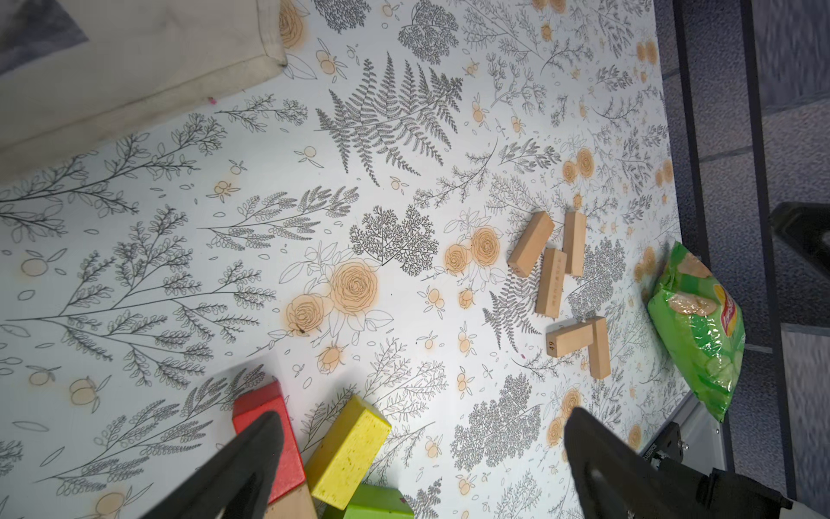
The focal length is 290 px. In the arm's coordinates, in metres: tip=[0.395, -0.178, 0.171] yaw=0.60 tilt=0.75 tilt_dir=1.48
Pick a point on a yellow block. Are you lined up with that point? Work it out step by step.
Yellow block: at (341, 460)
Where the gripper would land if it went straight down: (319, 343)
Offset right in the image ≈ 0.011 m
Offset up in the image ≈ -0.071 m
Image right, in the arm's axes = (cos(yaw), sin(yaw)) = (cos(0.60), sin(0.60)) = (0.825, 0.565)
Image up, in the arm's axes = (-sin(yaw), cos(yaw)) = (-0.565, 0.825)
Move = offset right × image right + offset up × image up = 0.011 × (0.825, 0.565) + (-0.071) × (-0.565, 0.825) = (0.049, -0.052) m
Target = tip + move = (0.395, -0.178) + (0.049, -0.052) = (0.444, -0.230) m
Length of the move = √(0.049² + (-0.052)²) = 0.071 m
Lined up (within 0.02 m)? 0.071 ≥ 0.02, so no
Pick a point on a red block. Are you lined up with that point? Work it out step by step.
Red block: at (260, 401)
Where the gripper would land if it went straight down: (319, 343)
Offset right in the image ≈ -0.041 m
Offset up in the image ≈ -0.026 m
Image right, in the arm's axes = (cos(yaw), sin(yaw)) = (cos(0.60), sin(0.60)) = (0.825, 0.565)
Image up, in the arm's axes = (-sin(yaw), cos(yaw)) = (-0.565, 0.825)
Move = offset right × image right + offset up × image up = -0.041 × (0.825, 0.565) + (-0.026) × (-0.565, 0.825) = (-0.019, -0.045) m
Target = tip + move = (0.395, -0.178) + (-0.019, -0.045) = (0.376, -0.223) m
Length of the move = √((-0.019)² + (-0.045)²) = 0.049 m
Lined up (within 0.02 m)? 0.049 ≥ 0.02, so no
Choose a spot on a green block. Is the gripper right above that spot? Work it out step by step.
Green block: at (376, 501)
Where the gripper would land if it went straight down: (319, 343)
Offset right in the image ≈ 0.041 m
Offset up in the image ≈ -0.113 m
Image right, in the arm's axes = (cos(yaw), sin(yaw)) = (cos(0.60), sin(0.60)) = (0.825, 0.565)
Image up, in the arm's axes = (-sin(yaw), cos(yaw)) = (-0.565, 0.825)
Move = offset right × image right + offset up × image up = 0.041 × (0.825, 0.565) + (-0.113) × (-0.565, 0.825) = (0.098, -0.070) m
Target = tip + move = (0.395, -0.178) + (0.098, -0.070) = (0.493, -0.248) m
Length of the move = √(0.098² + (-0.070)²) = 0.120 m
Lined up (within 0.02 m)? 0.120 ≥ 0.02, so no
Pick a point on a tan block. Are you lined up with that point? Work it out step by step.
Tan block: at (528, 249)
Where the gripper would land if it went straight down: (319, 343)
Offset right in the image ≈ 0.217 m
Offset up in the image ≈ 0.078 m
Image right, in the arm's axes = (cos(yaw), sin(yaw)) = (cos(0.60), sin(0.60)) = (0.825, 0.565)
Image up, in the arm's axes = (-sin(yaw), cos(yaw)) = (-0.565, 0.825)
Move = offset right × image right + offset up × image up = 0.217 × (0.825, 0.565) + 0.078 × (-0.565, 0.825) = (0.135, 0.187) m
Target = tip + move = (0.395, -0.178) + (0.135, 0.187) = (0.530, 0.009) m
Length of the move = √(0.135² + 0.187²) = 0.231 m
Lined up (within 0.02 m)? 0.231 ≥ 0.02, so no
